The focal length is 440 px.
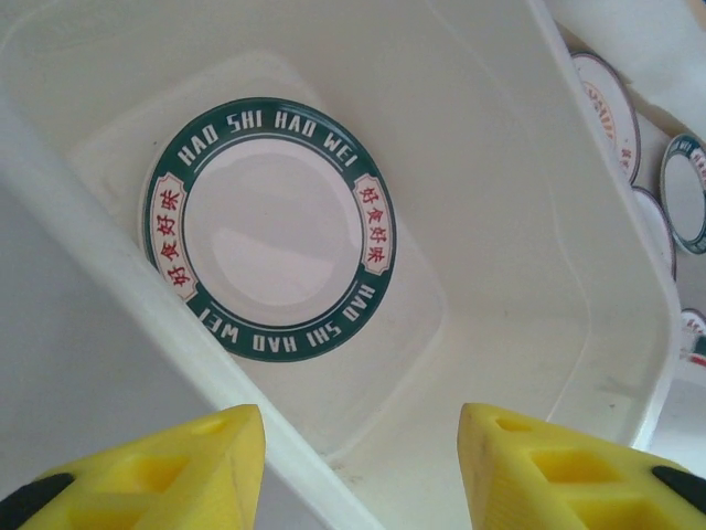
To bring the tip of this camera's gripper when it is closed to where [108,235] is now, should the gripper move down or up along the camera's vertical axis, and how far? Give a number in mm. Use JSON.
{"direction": "up", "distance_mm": 42}

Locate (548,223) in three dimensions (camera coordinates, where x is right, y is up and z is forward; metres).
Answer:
(0.125, 0.026, 0.276)

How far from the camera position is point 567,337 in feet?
0.966

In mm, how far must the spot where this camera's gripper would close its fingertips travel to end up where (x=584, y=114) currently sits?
212

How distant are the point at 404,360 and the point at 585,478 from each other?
0.990 ft

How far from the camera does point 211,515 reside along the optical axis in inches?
2.53

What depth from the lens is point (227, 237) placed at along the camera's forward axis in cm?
28.3

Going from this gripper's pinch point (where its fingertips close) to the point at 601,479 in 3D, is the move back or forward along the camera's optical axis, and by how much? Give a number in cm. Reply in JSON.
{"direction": "back", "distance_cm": 2.8}

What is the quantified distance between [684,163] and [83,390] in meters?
0.806

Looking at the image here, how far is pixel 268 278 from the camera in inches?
11.66

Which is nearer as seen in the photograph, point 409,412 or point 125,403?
point 125,403

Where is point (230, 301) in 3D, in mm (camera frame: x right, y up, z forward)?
(-80, -24, 280)

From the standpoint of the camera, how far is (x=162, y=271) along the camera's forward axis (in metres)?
0.256

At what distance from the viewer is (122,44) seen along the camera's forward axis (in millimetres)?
275

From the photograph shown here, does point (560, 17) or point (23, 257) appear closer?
point (23, 257)

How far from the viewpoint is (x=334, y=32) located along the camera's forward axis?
0.278m

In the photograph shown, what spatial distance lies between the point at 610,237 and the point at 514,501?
23.8 cm

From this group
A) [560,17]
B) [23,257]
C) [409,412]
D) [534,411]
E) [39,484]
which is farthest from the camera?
[560,17]

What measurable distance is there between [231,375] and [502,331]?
260 mm

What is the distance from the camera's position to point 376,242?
0.336 m

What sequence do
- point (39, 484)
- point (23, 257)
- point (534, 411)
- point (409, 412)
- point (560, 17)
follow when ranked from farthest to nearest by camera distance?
1. point (560, 17)
2. point (409, 412)
3. point (534, 411)
4. point (23, 257)
5. point (39, 484)

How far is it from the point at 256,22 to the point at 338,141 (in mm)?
106

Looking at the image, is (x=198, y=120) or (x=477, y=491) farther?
(x=198, y=120)

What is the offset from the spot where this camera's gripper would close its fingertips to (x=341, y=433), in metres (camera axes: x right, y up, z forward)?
(-0.011, -0.095, 0.240)

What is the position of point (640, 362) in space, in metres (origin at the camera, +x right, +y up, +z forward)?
(0.173, -0.059, 0.259)

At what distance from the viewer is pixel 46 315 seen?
0.237 meters

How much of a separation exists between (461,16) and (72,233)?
0.211 meters
